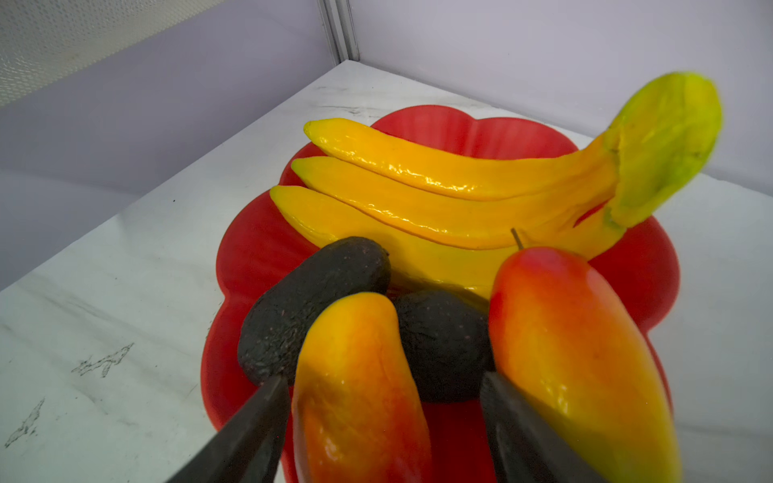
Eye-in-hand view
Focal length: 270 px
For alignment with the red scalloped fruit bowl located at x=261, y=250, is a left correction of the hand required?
Yes.

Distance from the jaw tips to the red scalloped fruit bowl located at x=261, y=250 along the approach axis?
That'd be 10.9 cm.

